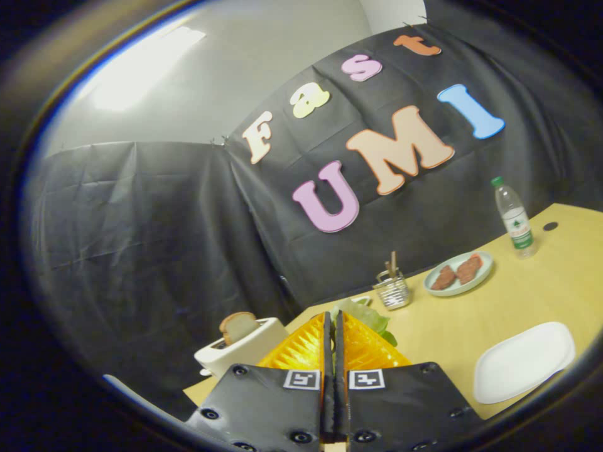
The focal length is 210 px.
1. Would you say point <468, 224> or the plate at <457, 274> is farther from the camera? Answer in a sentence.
In terms of distance to the camera, between point <468, 224> and the plate at <457, 274> the larger belongs to point <468, 224>.
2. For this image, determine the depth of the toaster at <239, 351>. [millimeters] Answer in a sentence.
The z-distance from the camera to the toaster at <239, 351> is 298 mm.
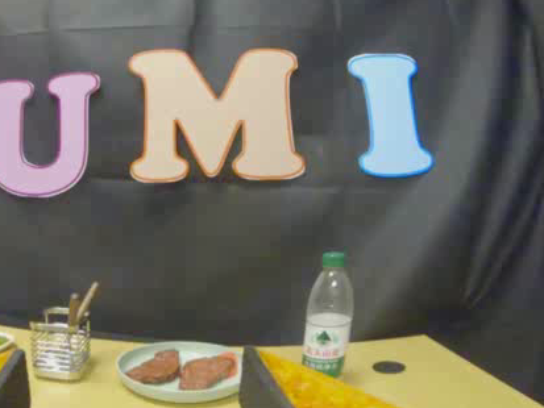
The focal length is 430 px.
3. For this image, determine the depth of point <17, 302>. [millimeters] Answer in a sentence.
The z-distance from the camera to point <17, 302> is 895 mm.
